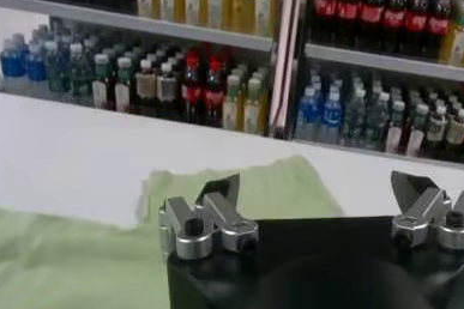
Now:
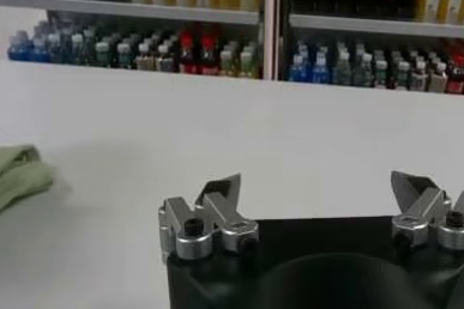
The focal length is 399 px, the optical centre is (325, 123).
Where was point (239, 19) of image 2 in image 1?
[250, 44]
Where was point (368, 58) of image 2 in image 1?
[385, 97]
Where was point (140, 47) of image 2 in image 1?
[142, 63]
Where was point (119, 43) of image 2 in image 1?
[120, 57]
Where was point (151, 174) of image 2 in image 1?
[112, 298]
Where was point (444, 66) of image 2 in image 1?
out of view
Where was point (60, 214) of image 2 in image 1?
out of view
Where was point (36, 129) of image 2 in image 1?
out of view
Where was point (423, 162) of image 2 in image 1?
out of view
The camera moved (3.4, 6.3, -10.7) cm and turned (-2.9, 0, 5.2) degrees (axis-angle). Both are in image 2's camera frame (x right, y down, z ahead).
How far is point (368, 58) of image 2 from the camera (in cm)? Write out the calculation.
In image 1: (385, 97)
Lens distortion: small
Corrected for the turn = (385, 97) rotated by (2.9, 0, -5.2) degrees = (382, 71)
Shift in x = 382 − 368 = 14 px
Pixels from centre = 382 − 325 = 57 px
Depth = (focal length × move right − pixels from centre × move ahead) / shift = (399 × 3.4 − 57 × (-10.7)) / 14 = (1356.6 − (-609.9)) / 14 = 1966.5 / 14 = 140.5 cm
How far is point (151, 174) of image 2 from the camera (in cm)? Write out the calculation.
In image 1: (112, 298)
Lens distortion: small
Corrected for the turn = (112, 298) rotated by (2.9, 0, -5.2) degrees = (132, 292)
Shift in y = 292 − 174 = 118 px
Pixels from centre = 292 − 123 = 169 px
Depth = (focal length × move down − pixels from centre × move ahead) / shift = (399 × 6.3 − 169 × (-10.7)) / 118 = (2513.7 − (-1808.3)) / 118 = 4322 / 118 = 36.6 cm
